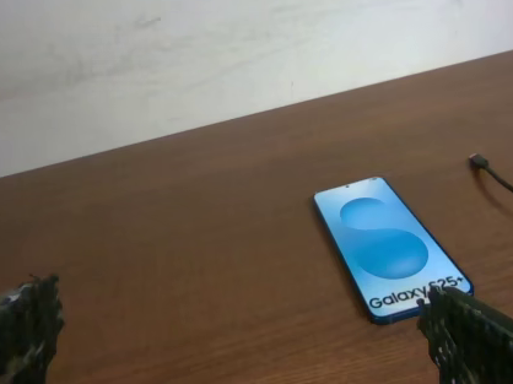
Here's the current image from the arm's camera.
<question>How far laterally do the gripper fingers have to travel to be aligned with the phone? I need it in metres. Positive means right.</question>
<answer>0.117</answer>
<question>How far forward is the phone, measured from the fingertips along where the gripper points? I need it in metres.</question>
<answer>0.169</answer>
